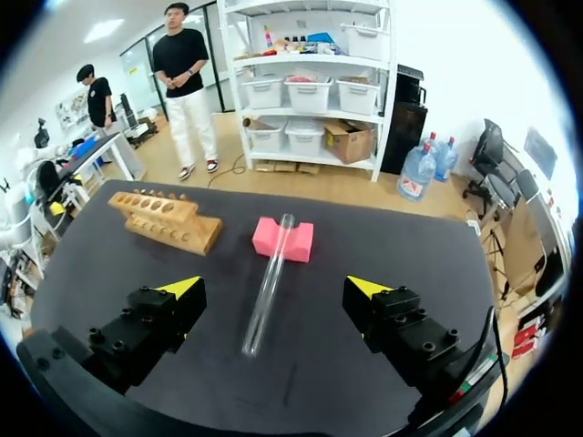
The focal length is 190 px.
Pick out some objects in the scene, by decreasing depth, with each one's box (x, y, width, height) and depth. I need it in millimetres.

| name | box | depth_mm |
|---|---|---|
| white metal shelf | [250, 143, 125, 27] | 1573 |
| white plastic bin | [247, 117, 40, 35] | 1518 |
| white plastic bin | [285, 118, 39, 40] | 1395 |
| cardboard box | [322, 120, 51, 44] | 1301 |
| white plastic bin | [242, 76, 41, 33] | 1190 |
| white metal shelf | [240, 96, 144, 29] | 1161 |
| blue water jug | [397, 141, 39, 60] | 1137 |
| white plastic bin | [285, 79, 48, 35] | 1083 |
| white plastic bin | [337, 80, 43, 36] | 1051 |
| white metal shelf | [233, 54, 157, 16] | 969 |
| pink foam block | [252, 217, 61, 45] | 249 |
| wooden test tube rack | [108, 191, 114, 65] | 235 |
| glass test tube | [242, 214, 52, 144] | 207 |

